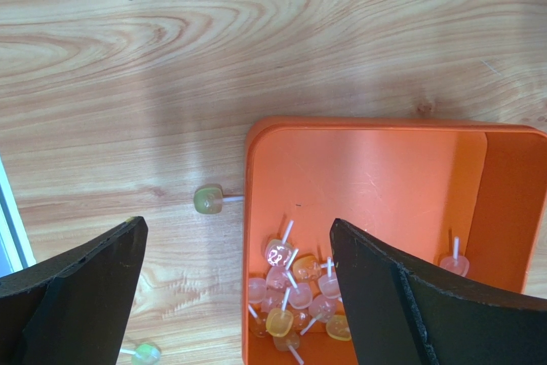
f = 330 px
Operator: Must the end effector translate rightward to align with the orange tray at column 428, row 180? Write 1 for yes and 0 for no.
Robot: 1
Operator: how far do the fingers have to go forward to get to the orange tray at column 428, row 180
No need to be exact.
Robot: About 9 cm
